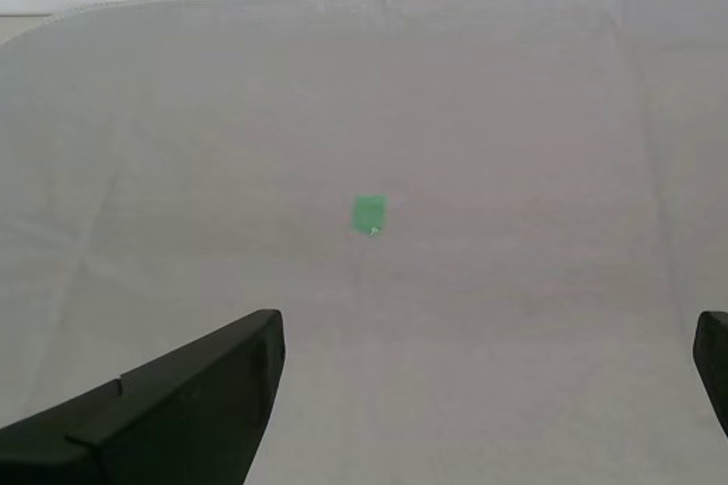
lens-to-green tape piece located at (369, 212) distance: 33 cm
